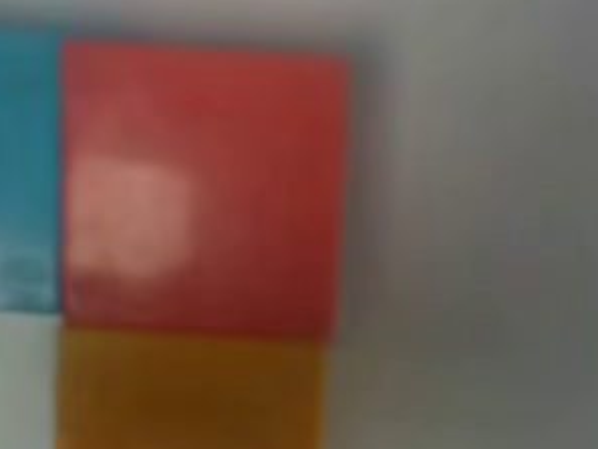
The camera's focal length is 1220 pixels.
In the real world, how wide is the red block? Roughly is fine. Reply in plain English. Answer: A gripper closing on the red block needs an opening of about 4 centimeters.
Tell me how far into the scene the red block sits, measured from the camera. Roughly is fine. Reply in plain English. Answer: The estimated depth of the red block from the camera is 18 centimeters.
